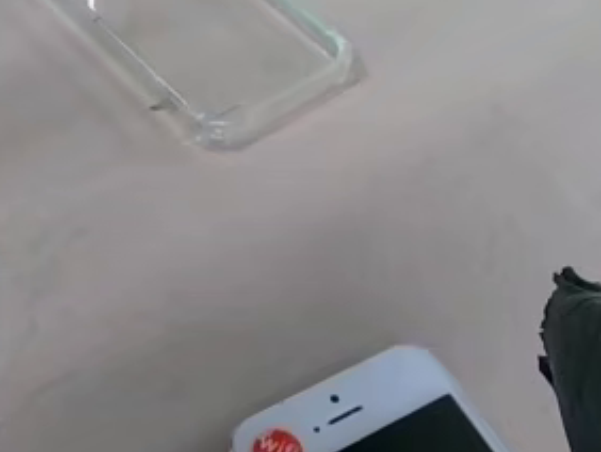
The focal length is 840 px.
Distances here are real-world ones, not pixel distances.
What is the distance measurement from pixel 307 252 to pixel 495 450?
69 mm

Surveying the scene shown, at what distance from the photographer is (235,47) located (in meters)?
0.270

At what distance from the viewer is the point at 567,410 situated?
10.0 cm

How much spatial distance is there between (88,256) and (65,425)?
4.9 centimetres

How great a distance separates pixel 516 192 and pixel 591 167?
0.084ft

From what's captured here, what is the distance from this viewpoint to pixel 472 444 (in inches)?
7.76

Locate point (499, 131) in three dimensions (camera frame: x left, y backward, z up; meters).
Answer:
(-0.059, -0.263, 0.028)

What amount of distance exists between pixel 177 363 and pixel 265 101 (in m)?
0.093

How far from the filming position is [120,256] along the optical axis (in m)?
0.222

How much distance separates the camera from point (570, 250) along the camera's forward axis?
0.778 ft

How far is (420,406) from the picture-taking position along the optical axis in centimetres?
20.1

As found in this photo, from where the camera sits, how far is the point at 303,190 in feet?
0.795

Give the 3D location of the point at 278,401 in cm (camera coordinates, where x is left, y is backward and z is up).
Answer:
(0.6, -20.1, -4.2)

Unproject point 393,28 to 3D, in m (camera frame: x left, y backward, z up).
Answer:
(-0.030, -0.285, 0.065)

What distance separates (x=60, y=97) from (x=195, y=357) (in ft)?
0.315

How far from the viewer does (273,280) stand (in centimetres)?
22.2

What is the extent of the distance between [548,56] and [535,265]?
3.36 inches

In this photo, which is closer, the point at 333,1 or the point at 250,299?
the point at 250,299

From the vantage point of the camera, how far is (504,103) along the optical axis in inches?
10.63

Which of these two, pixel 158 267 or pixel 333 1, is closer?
pixel 158 267
